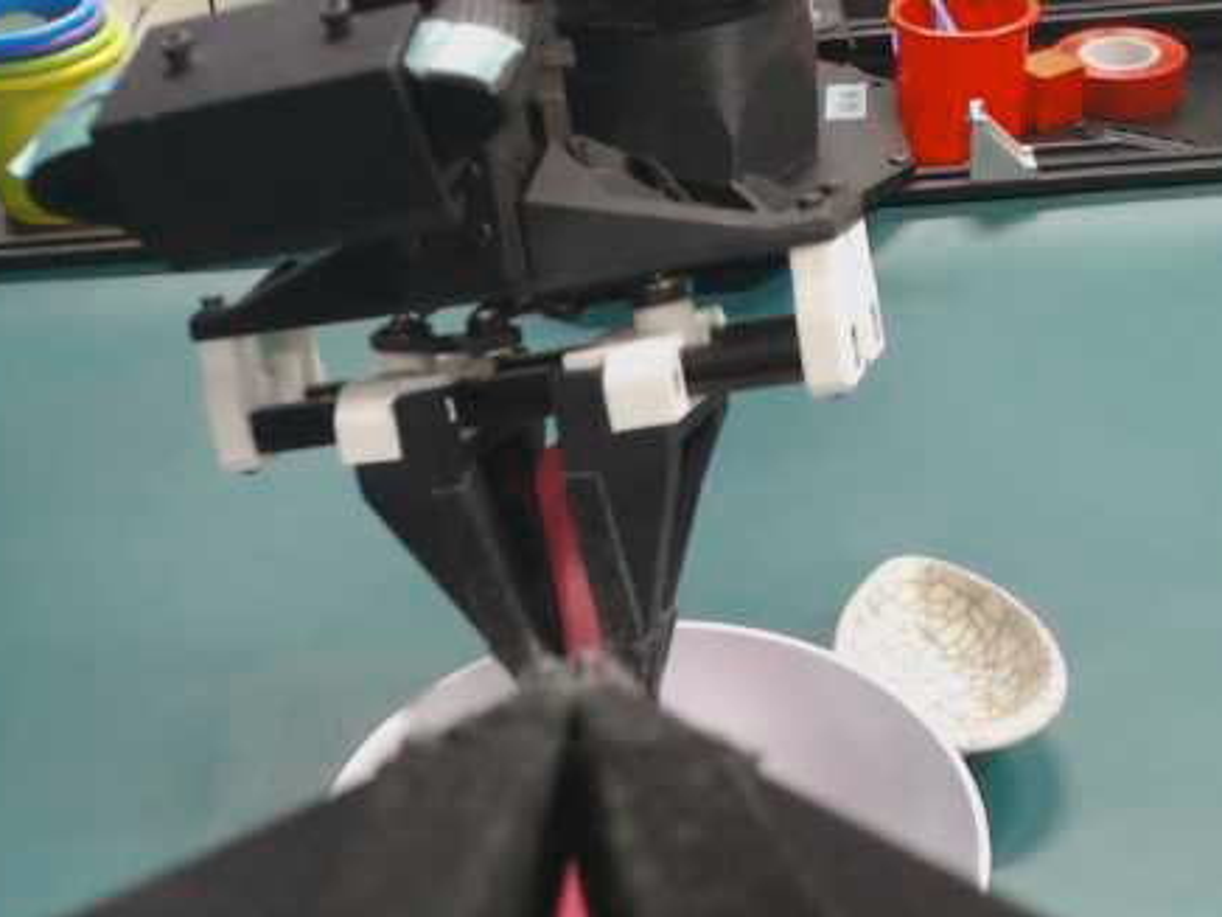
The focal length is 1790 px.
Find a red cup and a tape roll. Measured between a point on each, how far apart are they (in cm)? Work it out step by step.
Red cup: pixel (959, 68), depth: about 72.6 cm
Tape roll: pixel (1122, 57), depth: about 78.5 cm
Offset in the image plane: about 8.9 cm
Depth offset = 78.5 - 72.6 = 5.9 cm
Total distance = sqrt(offset in the image plane^2 + depth offset^2) = sqrt(8.9^2 + 5.9^2) = 10.7 cm
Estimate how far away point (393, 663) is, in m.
0.540
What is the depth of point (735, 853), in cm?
7.4
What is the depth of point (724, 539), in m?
0.571
